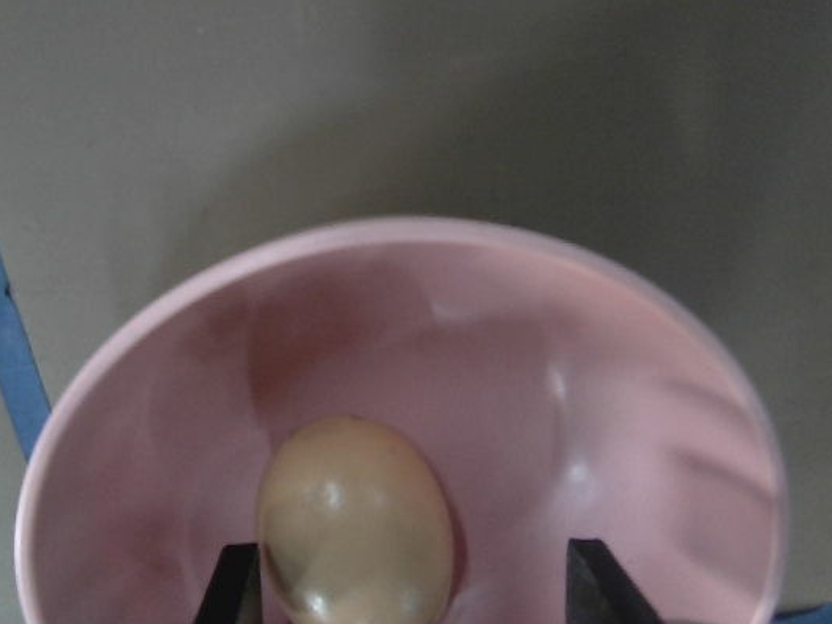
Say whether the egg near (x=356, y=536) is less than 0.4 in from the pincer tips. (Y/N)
N.
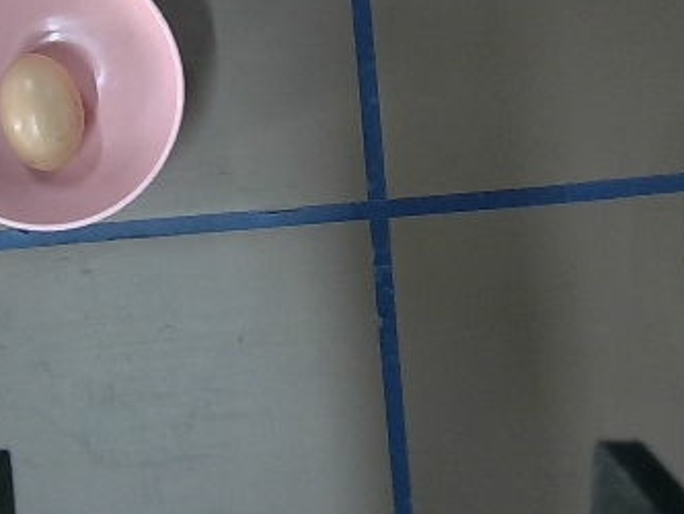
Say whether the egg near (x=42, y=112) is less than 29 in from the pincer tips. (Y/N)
Y.
